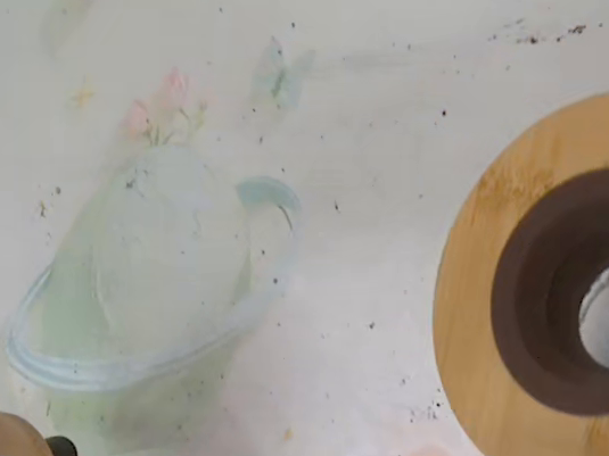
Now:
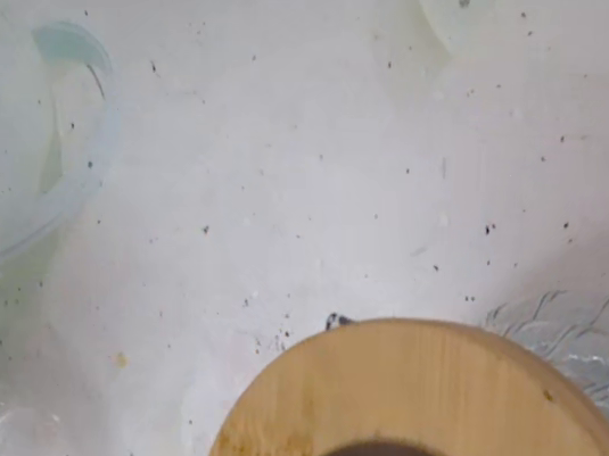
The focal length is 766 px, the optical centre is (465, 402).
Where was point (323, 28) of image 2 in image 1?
[478, 172]
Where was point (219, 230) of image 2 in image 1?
[383, 325]
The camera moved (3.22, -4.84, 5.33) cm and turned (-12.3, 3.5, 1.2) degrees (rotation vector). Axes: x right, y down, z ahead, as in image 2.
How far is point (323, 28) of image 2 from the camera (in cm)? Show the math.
Same point in image 1: (478, 172)
Lens distortion: small, but non-square pixels can throw off triangulation
Depth ≈ 26.8 cm
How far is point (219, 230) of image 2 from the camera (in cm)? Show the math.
Same point in image 1: (383, 325)
Lens distortion: small, but non-square pixels can throw off triangulation
Depth ≈ 29.6 cm
